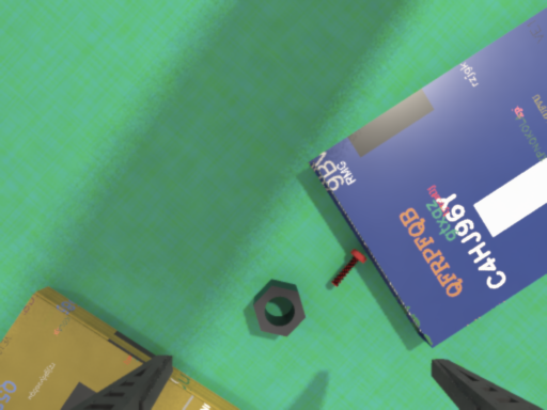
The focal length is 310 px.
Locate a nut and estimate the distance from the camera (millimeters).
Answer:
[279, 321], 174 millimeters

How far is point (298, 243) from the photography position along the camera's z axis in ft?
0.592

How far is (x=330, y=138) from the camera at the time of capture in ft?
0.585

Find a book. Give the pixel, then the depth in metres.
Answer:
(454, 185), 0.166 metres

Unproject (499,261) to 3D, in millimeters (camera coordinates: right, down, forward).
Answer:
(123, 31, 168)

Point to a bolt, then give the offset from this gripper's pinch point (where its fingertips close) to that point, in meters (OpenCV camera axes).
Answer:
[348, 266], offset (0.032, -0.025, 0.060)

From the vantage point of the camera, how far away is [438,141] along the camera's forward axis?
164mm

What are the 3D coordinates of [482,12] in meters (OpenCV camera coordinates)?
(0.120, -0.111, 0.178)

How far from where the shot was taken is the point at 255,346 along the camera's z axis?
183mm

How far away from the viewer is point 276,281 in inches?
7.00

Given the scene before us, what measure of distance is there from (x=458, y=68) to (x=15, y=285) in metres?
0.273

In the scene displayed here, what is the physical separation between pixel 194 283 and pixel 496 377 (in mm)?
191

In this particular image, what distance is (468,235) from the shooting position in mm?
167

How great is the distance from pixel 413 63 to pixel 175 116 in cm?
14.0

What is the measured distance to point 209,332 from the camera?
181 mm

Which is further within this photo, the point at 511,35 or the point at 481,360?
the point at 481,360

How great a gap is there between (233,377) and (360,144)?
0.500 feet

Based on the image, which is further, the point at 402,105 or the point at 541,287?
the point at 541,287

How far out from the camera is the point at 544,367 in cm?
18.9
